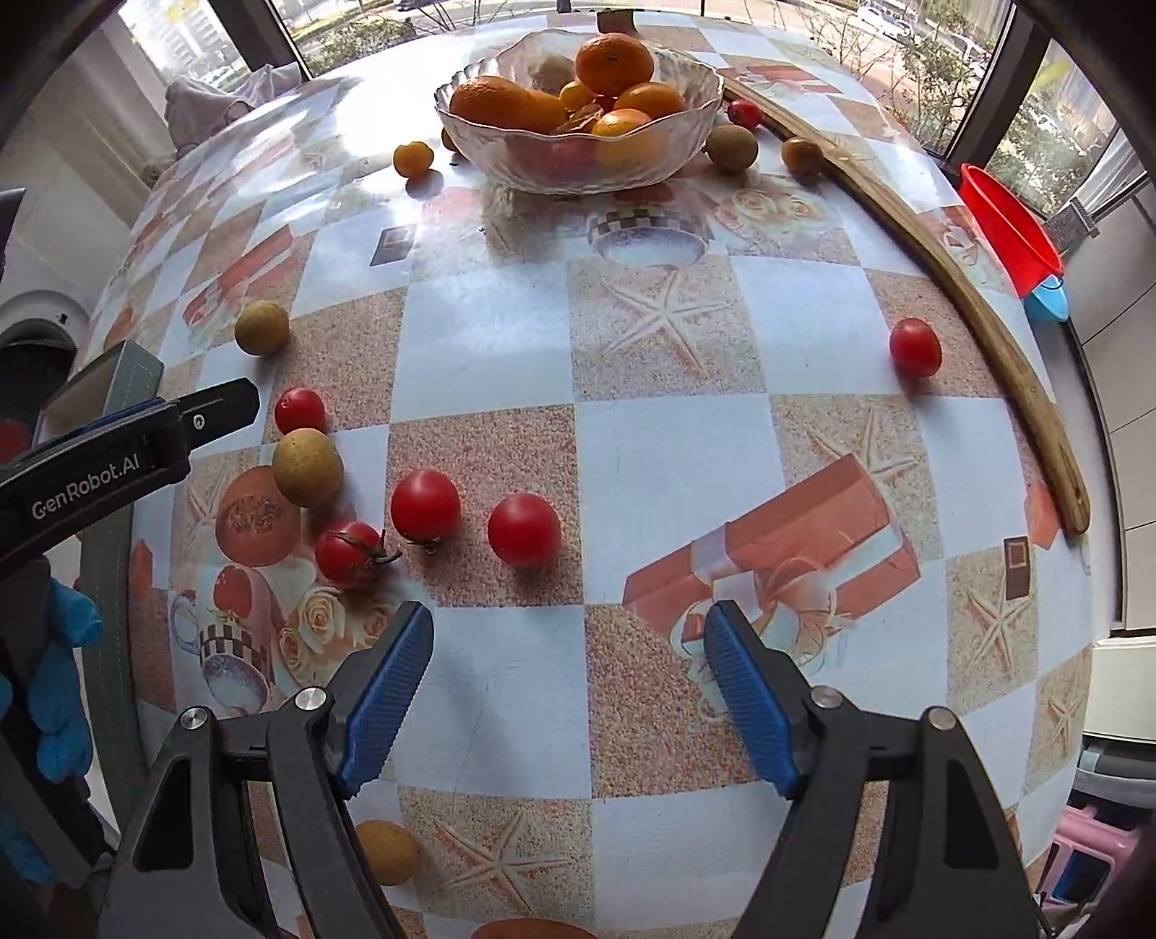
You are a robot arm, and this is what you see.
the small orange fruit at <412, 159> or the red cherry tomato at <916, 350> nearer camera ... The red cherry tomato
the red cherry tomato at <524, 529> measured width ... 0.020 m
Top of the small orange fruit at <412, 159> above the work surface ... 0.018 m
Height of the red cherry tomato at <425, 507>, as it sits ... 0.017 m
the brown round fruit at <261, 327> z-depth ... 0.147 m
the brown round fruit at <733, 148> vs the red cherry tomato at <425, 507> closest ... The red cherry tomato
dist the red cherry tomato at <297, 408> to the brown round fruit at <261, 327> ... 0.054 m
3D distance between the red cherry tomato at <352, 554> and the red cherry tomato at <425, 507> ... 0.027 m
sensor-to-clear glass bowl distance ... 0.132 m
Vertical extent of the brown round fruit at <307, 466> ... 0.024 m
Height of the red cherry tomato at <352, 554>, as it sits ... 0.020 m
